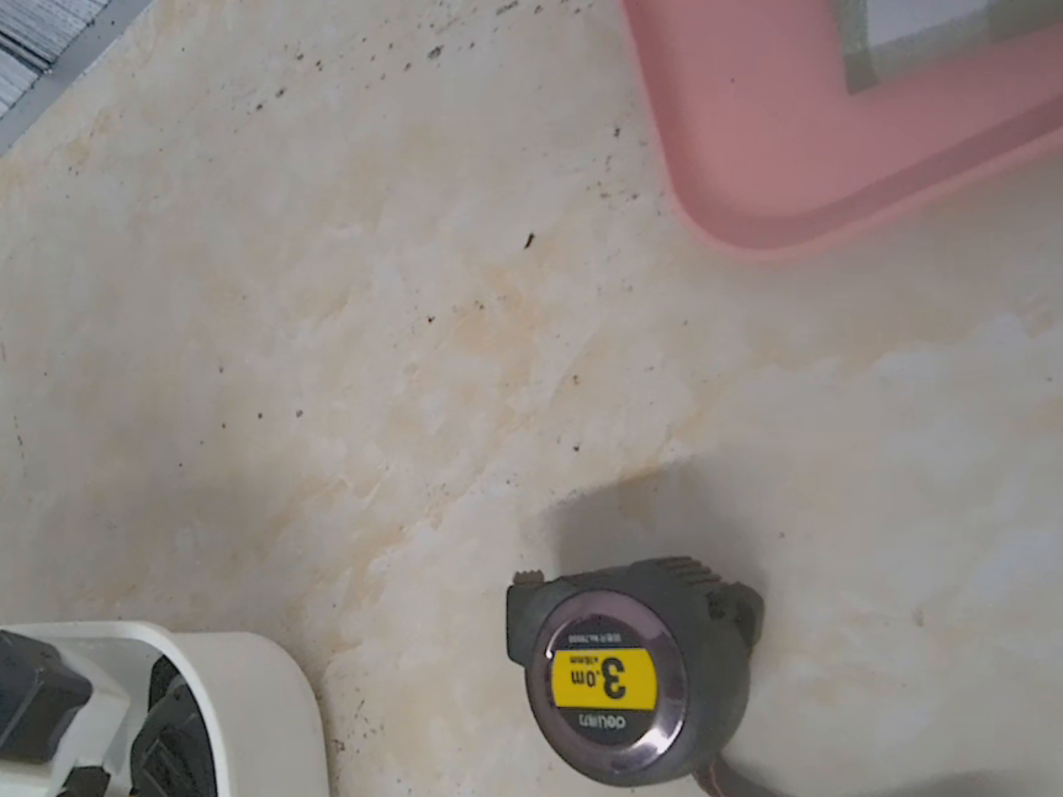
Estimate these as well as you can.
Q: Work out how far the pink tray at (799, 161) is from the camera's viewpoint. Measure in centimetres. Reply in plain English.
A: The pink tray at (799, 161) has a depth from the camera of 23.3 centimetres.
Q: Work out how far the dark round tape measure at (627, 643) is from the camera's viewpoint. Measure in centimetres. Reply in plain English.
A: The dark round tape measure at (627, 643) has a depth from the camera of 22.6 centimetres.
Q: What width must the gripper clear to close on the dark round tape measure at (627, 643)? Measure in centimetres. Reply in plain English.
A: Width-wise, the dark round tape measure at (627, 643) comes in at 6.3 centimetres.
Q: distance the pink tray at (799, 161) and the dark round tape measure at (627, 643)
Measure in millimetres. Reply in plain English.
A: The pink tray at (799, 161) and the dark round tape measure at (627, 643) sit about 135 millimetres from each other.
